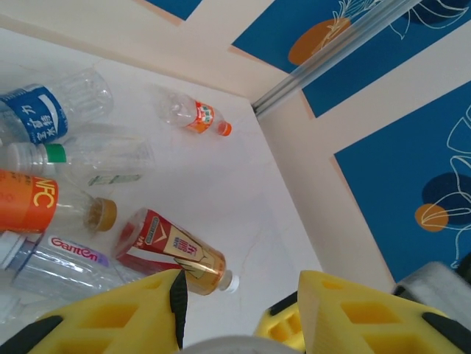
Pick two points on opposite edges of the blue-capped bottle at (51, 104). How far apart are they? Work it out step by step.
Physical size: about 6.3 cm
Endpoints: (46, 84), (60, 136)
Apparent size = sqrt((60 - 46)^2 + (136 - 84)^2) = 54 px
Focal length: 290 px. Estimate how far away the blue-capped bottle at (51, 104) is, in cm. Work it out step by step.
Depth = focal length * physical size / apparent size = 290 * 6.3 / 54 = 33.8 cm
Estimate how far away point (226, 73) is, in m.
0.685
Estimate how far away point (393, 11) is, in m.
0.653
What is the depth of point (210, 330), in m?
0.412
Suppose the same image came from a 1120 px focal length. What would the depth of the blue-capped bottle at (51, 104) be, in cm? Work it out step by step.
Depth = focal length * physical size / apparent size = 1120 * 6.3 / 54 = 130.7 cm
